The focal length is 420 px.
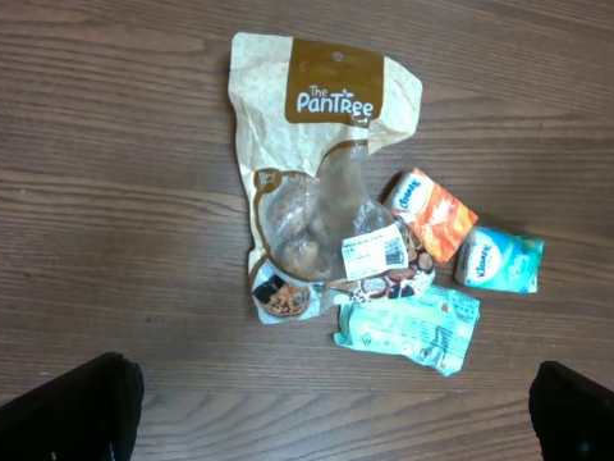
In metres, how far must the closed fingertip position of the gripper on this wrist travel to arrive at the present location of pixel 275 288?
0.231

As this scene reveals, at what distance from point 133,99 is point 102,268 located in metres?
0.132

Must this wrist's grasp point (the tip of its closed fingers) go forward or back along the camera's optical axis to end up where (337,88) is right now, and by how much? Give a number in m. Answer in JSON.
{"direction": "forward", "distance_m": 0.192}

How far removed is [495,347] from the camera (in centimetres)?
38.5

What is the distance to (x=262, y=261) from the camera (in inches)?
12.92

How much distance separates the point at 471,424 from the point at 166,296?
0.978 feet

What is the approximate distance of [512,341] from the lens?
1.274 ft

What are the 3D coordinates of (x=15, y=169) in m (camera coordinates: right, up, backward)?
(-0.211, 0.044, -0.312)

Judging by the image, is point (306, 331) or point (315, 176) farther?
point (306, 331)

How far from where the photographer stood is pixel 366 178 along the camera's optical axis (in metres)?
0.362

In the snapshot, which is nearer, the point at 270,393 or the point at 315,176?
the point at 315,176

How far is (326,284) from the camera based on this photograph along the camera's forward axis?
12.63 inches

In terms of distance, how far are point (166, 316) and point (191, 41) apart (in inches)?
8.61

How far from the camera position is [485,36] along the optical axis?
388 mm

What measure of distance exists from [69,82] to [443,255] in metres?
0.324

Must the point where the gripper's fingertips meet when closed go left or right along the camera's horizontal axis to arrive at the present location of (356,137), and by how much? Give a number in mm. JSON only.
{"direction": "right", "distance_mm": 30}

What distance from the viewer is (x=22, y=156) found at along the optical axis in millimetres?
313

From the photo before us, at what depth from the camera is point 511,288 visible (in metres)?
0.358

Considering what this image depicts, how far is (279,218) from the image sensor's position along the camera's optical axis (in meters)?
0.321

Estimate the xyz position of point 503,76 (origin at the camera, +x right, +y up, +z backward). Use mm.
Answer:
(191, 150, -391)

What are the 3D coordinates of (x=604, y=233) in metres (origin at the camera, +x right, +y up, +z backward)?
(0.309, -0.003, -0.411)

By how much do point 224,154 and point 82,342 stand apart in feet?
0.587

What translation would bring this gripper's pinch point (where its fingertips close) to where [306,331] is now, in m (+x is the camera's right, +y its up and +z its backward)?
(-0.005, -0.051, -0.256)

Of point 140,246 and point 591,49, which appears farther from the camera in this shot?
point 591,49

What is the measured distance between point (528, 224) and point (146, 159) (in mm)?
351
